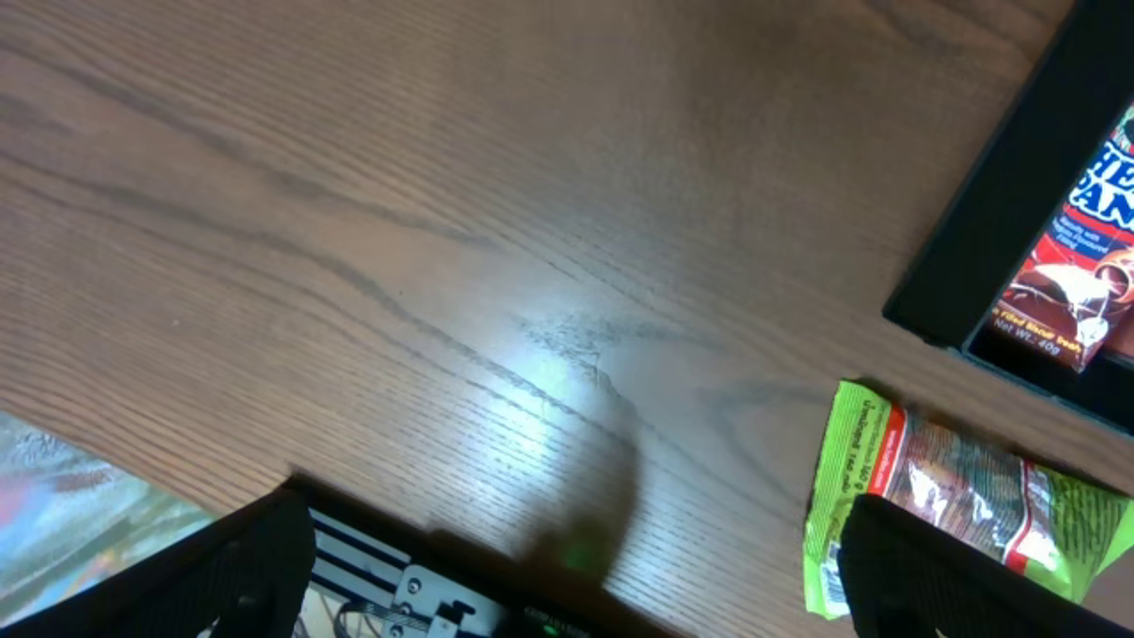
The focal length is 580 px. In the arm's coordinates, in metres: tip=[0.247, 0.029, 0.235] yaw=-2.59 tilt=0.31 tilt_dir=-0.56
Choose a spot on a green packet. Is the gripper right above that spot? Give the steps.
Green packet: at (1046, 521)
Where the gripper would land: (627, 302)
Gap right in the picture ≈ 0.217 m
Gap up in the picture ≈ -0.102 m
Picture right, in the arm's axes = (cos(yaw), sin(yaw)) = (cos(-2.59), sin(-2.59)) = (-0.852, -0.524)
Picture up, in the arm's axes = (-sin(yaw), cos(yaw)) = (0.524, -0.852)
Move = gap right × picture right + gap up × picture up = 0.217 × (-0.852, -0.524) + (-0.102) × (0.524, -0.852) = (-0.238, -0.027) m
New position = tip + move = (0.247, 0.029) + (-0.238, -0.027) = (0.009, 0.002) m
Distance to move = √((-0.238)² + (-0.027)²) = 0.240 m
Lined up (within 0.02 m)? 0.240 ≥ 0.02, so no
